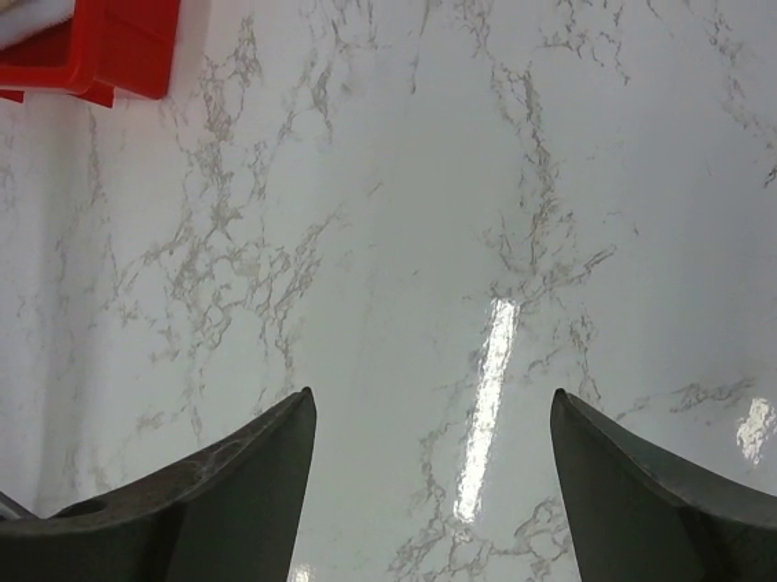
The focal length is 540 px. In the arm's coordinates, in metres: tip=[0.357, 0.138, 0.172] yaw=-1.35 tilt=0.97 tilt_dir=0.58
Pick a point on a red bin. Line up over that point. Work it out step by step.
Red bin: at (114, 44)
Going straight down, the gripper lands at: (566, 373)
Gap right in the picture ≈ -0.308 m
Gap up in the picture ≈ 0.231 m
Picture right, in the arm's axes = (cos(yaw), sin(yaw)) = (cos(-1.35), sin(-1.35)) = (0.219, -0.976)
Picture up, in the arm's axes = (-sin(yaw), cos(yaw)) = (0.976, 0.219)
Move = gap right · picture right + gap up · picture up = -0.308 · (0.219, -0.976) + 0.231 · (0.976, 0.219) = (0.158, 0.351) m
New position = tip + move = (0.357, 0.138) + (0.158, 0.351) = (0.515, 0.489) m
Length of the move = √(0.158² + 0.351²) = 0.385 m
Lined up to begin with (within 0.02 m)? 0.385 ≥ 0.02, so no
